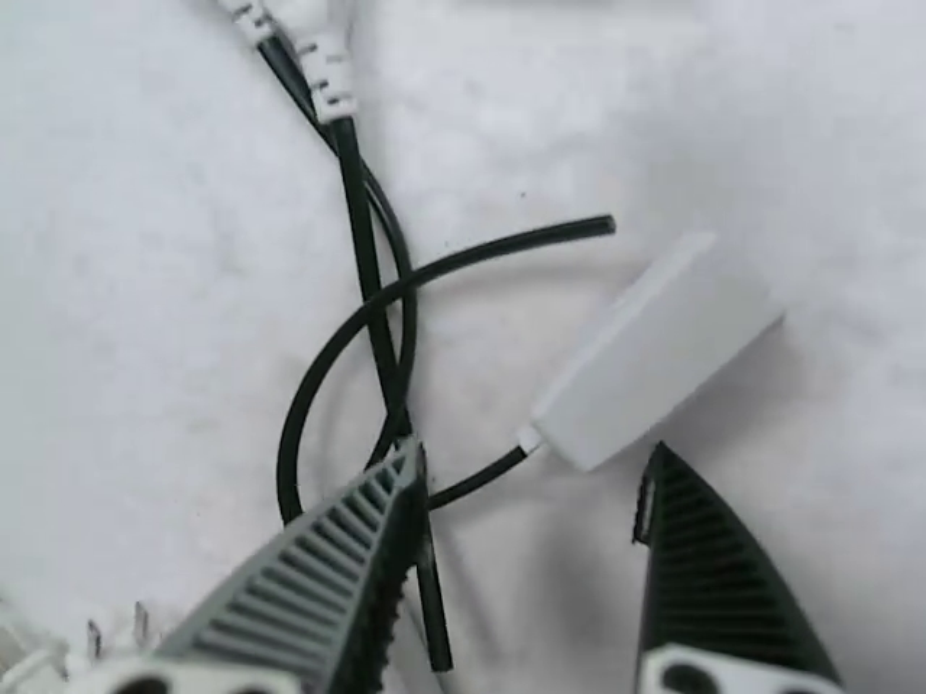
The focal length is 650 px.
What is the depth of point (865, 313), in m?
0.133
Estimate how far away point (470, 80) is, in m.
0.142
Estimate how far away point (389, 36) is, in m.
0.144
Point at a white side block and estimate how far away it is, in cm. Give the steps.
Pixel: (692, 311)
Edge pixels: (547, 440), (739, 269)
Span in pixels = √((739 - 547)² + (440 - 269)²) = 257 px
True span ≈ 4.8 cm
Depth = focal length × true span / span in pixels = 650 × 4.8 / 257 = 12.1 cm
